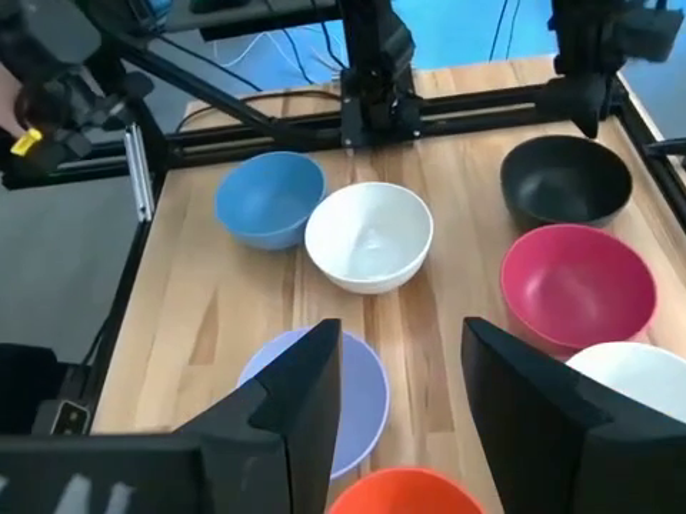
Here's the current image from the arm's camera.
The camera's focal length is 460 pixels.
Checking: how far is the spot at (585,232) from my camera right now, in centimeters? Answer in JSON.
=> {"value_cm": 50.4}
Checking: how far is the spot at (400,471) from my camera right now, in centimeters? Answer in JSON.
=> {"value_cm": 38.1}
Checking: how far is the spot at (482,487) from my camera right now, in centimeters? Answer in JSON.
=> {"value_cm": 42.8}
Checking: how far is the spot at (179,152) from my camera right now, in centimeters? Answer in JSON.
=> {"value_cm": 78.5}
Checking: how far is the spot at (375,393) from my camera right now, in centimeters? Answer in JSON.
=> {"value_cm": 45.8}
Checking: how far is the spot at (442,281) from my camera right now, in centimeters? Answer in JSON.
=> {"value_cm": 57.1}
